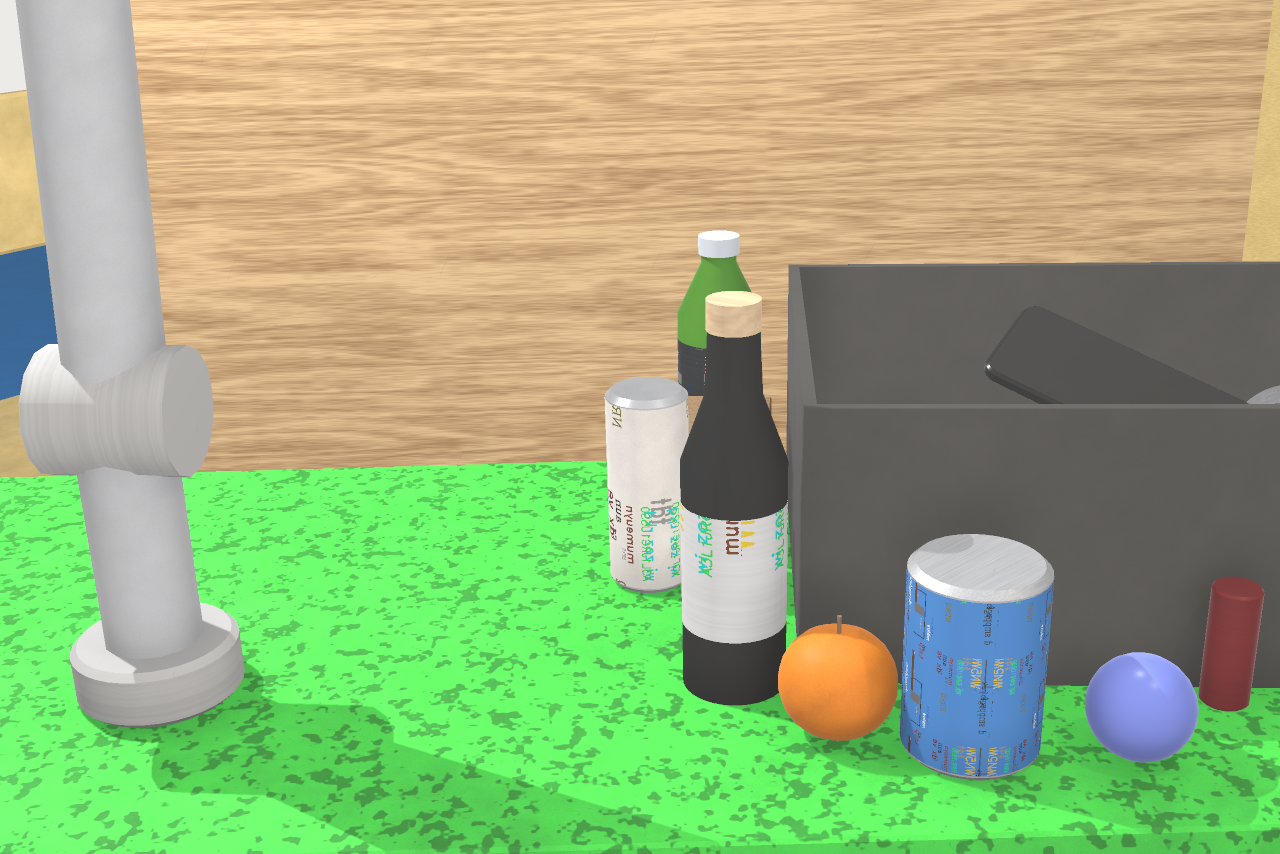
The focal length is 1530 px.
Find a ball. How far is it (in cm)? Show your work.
Position in the image: (1141, 707)
Edge pixels: (1117, 755), (1165, 659)
Size in pixels = √((1165 − 1117)² + (755 − 659)²) = 107 px
True size ≈ 5.5 cm
Depth = focal length × true size / size in pixels = 1530 × 5.5 / 107 = 78.6 cm
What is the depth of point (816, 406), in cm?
83.0
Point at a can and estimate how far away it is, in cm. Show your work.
Position in the image: (975, 655)
Edge pixels: (971, 779), (982, 535)
Size in pixels = √((982 − 971)² + (779 − 535)²) = 244 px
True size ≈ 12.6 cm
Depth = focal length × true size / size in pixels = 1530 × 12.6 / 244 = 79.0 cm
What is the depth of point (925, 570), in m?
0.776
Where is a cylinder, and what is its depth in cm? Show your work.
Position in the image: (1231, 643)
Edge pixels: (1221, 710), (1239, 577)
Size in pixels = √((1239 − 1221)² + (710 − 577)²) = 134 px
True size ≈ 7.6 cm
Depth = focal length × true size / size in pixels = 1530 × 7.6 / 134 = 86.8 cm
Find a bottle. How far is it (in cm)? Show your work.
Position in the image: (733, 518)
Edge pixels: (734, 291), (734, 705)
Size in pixels = 705 − 291 = 414 px
True size ≈ 23.6 cm
Depth = focal length × true size / size in pixels = 1530 × 23.6 / 414 = 87.2 cm
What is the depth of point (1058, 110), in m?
1.421
